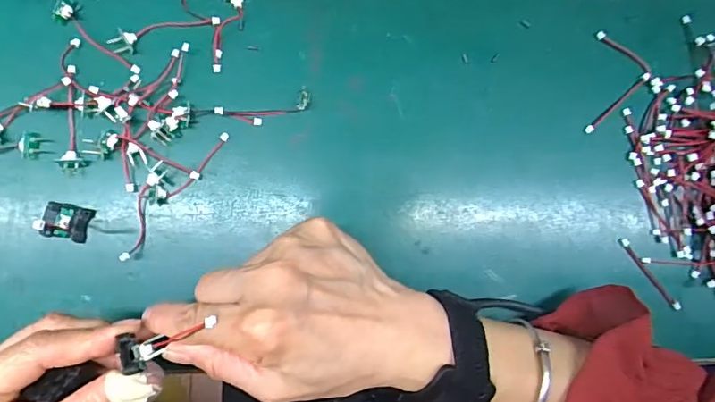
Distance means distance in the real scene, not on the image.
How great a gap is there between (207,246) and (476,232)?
17.1cm

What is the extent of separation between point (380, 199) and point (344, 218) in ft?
0.086

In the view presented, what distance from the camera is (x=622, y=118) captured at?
0.335 metres

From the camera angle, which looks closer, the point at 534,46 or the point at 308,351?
the point at 308,351

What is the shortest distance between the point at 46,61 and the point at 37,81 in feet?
0.044

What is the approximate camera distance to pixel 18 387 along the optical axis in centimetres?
22.4

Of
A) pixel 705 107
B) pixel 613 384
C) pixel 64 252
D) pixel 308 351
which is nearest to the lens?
pixel 308 351

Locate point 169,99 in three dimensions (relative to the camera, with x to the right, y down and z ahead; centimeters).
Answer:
(-11.5, -6.2, 30.7)

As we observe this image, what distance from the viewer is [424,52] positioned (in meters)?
0.327

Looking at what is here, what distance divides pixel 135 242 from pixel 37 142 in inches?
3.30

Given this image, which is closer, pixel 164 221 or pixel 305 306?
pixel 305 306

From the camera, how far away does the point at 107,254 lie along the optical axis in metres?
0.305

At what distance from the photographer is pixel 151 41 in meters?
0.311

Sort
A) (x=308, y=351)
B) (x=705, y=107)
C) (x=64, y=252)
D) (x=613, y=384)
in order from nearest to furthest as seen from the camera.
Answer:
1. (x=308, y=351)
2. (x=613, y=384)
3. (x=64, y=252)
4. (x=705, y=107)

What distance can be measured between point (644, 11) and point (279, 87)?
0.820 feet

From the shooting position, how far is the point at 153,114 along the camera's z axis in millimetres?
305

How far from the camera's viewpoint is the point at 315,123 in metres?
0.320

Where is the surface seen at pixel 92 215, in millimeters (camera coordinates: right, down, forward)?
(-161, 9, 307)

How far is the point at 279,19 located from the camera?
31.9cm

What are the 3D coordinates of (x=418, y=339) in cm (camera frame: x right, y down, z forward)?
(3.0, 6.8, 24.6)

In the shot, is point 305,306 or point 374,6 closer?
point 305,306

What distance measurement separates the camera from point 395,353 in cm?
24.1

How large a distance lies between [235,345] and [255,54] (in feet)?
0.606
